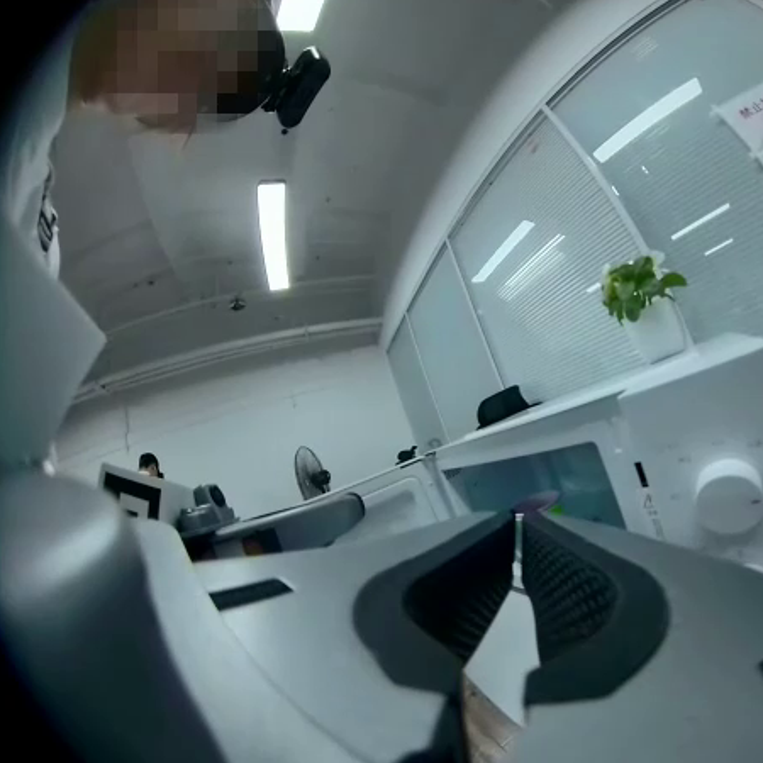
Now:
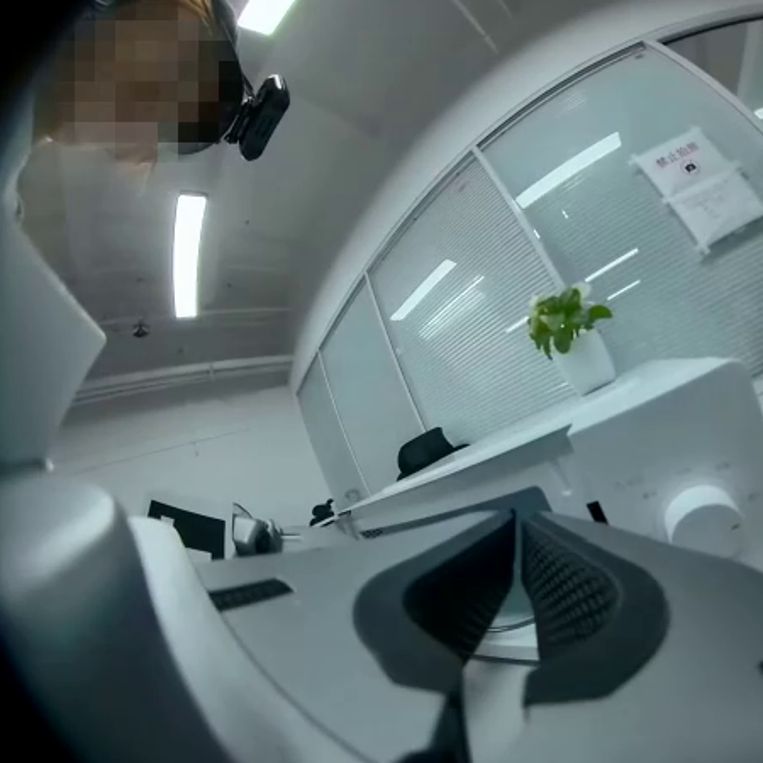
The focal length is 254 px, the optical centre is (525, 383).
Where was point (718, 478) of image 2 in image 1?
[749, 455]
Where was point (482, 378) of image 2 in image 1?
[560, 340]
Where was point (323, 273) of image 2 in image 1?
[406, 241]
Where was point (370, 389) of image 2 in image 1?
[454, 347]
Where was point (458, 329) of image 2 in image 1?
[537, 291]
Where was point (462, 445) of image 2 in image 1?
[536, 402]
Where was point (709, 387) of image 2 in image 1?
[748, 368]
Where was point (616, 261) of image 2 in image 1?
[702, 220]
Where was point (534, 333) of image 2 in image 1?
[607, 300]
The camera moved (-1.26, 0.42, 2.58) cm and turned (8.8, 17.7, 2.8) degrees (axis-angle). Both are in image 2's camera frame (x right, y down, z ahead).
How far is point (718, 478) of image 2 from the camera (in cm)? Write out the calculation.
Match in image 1: (749, 455)
Lens distortion: too large to triangulate
Depth by eye ≈ 10.4 cm
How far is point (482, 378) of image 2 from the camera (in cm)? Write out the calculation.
Match in image 1: (560, 340)
Lens distortion: small
Without the rotation = (560, 340) rotated by (-8.8, -17.7, -2.8) degrees = (480, 380)
Disparity in x = 480 − 482 = -2 px, too small to triangulate
Depth by eye ≈ 122.4 cm
